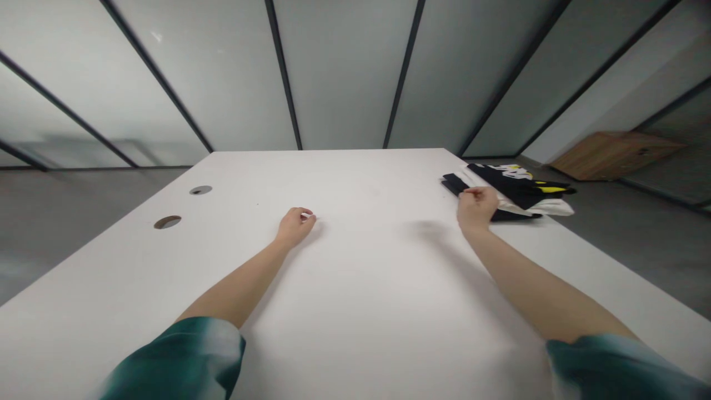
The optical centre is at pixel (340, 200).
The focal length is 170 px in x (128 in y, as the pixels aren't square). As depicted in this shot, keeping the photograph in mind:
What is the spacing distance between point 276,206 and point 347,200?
0.220m

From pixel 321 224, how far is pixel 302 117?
1810mm

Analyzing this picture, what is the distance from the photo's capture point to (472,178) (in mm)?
547

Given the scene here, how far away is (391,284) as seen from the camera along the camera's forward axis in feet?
1.119

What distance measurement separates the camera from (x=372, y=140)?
6.469 ft

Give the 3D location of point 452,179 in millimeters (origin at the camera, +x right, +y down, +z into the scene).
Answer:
(406, -103, 624)

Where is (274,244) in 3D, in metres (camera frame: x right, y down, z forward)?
(-0.135, 0.118, 0.352)

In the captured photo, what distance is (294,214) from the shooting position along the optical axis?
41.7cm

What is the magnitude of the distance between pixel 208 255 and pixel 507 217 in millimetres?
802

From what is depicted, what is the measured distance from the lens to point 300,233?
1.274 feet

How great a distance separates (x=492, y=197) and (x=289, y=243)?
0.425 meters

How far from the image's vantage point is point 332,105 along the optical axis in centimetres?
165.5

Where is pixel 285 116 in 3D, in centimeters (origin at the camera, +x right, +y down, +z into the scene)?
(-55.5, -113.4, 173.6)

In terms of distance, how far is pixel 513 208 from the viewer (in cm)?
43.0

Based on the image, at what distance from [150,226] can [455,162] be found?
1.149 meters

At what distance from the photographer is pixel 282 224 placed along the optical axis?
40.1 cm

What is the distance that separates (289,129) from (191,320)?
2046 mm

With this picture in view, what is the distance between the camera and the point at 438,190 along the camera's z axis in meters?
0.596
